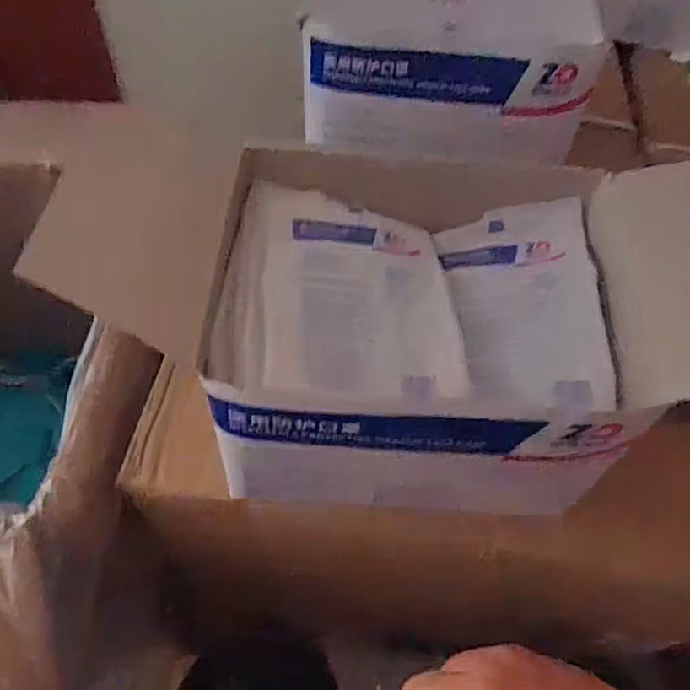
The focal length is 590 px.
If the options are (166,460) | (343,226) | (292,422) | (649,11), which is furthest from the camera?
(649,11)

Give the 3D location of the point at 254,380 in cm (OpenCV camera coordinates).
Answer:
(-5.1, 2.0, 33.4)

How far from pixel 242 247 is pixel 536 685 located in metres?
0.31

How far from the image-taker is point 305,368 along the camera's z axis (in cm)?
34.3

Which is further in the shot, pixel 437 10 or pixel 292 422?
pixel 437 10

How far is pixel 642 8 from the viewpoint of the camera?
819 millimetres

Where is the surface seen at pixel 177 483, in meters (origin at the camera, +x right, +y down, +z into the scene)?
(-0.135, 0.112, 0.476)

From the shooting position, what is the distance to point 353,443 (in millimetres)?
338

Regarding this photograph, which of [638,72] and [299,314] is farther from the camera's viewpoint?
[638,72]

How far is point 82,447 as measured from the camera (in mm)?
475

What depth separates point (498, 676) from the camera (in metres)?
0.24

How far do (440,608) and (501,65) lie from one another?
0.54m

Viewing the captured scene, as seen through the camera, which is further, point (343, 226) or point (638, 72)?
point (638, 72)

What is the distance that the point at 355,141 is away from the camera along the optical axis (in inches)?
22.29

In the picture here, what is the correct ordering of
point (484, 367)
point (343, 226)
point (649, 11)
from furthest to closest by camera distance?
point (649, 11), point (343, 226), point (484, 367)

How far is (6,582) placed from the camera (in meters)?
0.44

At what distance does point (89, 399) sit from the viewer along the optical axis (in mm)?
493

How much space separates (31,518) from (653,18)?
957 mm

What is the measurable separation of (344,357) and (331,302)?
1.61 inches

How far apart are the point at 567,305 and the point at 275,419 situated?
22.6 centimetres

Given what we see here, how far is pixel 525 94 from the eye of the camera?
1.728 ft

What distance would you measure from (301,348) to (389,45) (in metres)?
0.32

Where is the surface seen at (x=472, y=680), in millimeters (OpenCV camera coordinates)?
(51, 135, 237)
